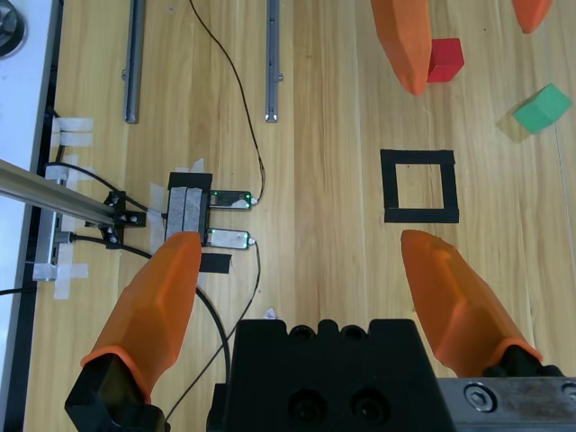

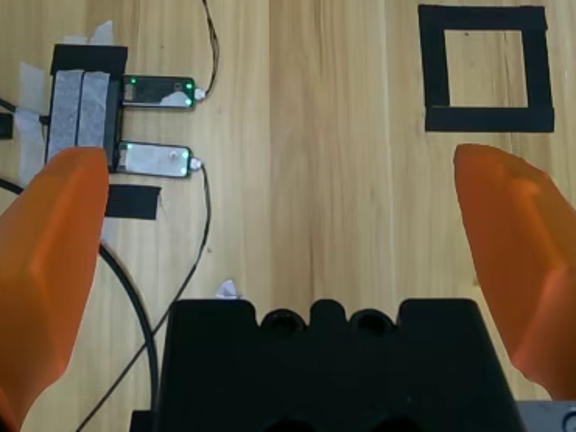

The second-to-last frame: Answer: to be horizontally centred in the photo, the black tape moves left.
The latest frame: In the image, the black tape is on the right.
